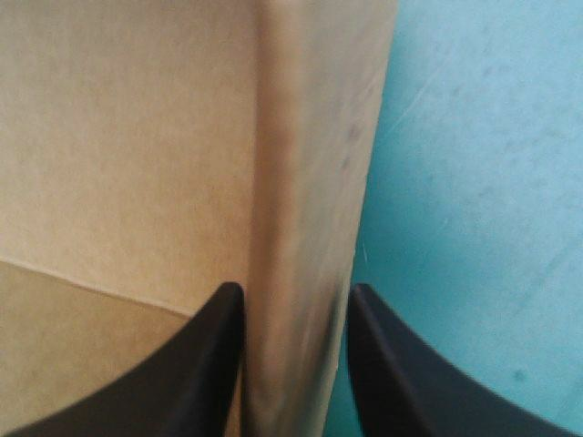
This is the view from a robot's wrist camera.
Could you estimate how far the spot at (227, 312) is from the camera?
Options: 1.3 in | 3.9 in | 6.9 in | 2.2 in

3.9 in

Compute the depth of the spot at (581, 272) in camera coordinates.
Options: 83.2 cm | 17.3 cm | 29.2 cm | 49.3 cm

17.3 cm

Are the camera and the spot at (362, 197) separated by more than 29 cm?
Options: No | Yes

No

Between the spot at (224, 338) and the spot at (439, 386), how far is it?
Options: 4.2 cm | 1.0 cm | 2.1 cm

4.2 cm

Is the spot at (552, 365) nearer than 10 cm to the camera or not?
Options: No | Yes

No

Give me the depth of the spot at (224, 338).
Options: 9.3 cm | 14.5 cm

9.3 cm

